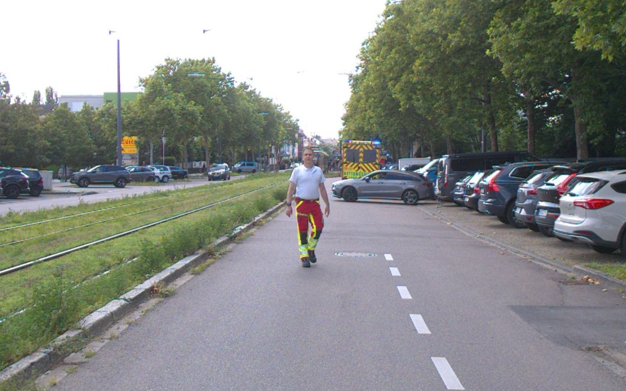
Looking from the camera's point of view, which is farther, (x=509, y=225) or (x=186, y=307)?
(x=509, y=225)

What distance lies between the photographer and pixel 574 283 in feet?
35.5

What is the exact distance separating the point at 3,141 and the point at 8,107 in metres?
2.48

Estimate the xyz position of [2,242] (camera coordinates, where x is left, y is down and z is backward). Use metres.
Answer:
(6.09, 0.89, -15.72)

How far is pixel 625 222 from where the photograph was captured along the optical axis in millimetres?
13169

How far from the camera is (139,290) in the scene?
892 centimetres

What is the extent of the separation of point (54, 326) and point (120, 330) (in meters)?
0.57

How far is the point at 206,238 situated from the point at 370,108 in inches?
2470

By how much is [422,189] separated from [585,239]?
21.5 metres

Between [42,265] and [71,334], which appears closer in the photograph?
[71,334]

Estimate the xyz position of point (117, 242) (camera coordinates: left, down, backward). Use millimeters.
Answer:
(3834, 866, -15690)

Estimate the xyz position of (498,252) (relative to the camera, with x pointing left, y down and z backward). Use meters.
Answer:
(-3.42, 1.00, -14.79)

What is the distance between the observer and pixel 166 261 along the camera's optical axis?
37.2 ft

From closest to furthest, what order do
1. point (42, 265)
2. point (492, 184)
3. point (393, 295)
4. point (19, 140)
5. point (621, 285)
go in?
1. point (393, 295)
2. point (621, 285)
3. point (42, 265)
4. point (492, 184)
5. point (19, 140)

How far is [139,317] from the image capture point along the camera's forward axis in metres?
7.89

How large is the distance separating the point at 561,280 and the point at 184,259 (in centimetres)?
541

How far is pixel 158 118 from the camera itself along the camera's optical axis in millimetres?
73651

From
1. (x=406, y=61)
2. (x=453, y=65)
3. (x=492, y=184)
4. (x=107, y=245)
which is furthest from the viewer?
(x=406, y=61)

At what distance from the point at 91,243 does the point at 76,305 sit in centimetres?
871

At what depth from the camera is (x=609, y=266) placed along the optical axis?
11.7m

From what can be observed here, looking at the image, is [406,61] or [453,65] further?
[406,61]

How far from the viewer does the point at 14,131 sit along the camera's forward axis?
56972mm

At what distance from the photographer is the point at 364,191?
3546 cm
